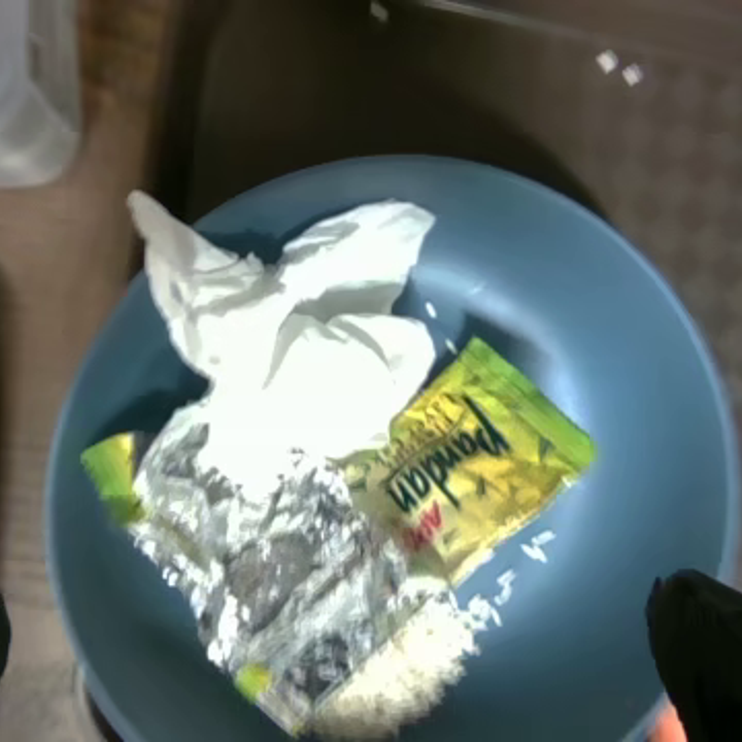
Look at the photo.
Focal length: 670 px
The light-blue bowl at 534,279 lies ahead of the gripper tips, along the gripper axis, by 13.6 centimeters.
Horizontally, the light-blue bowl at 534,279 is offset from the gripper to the right.
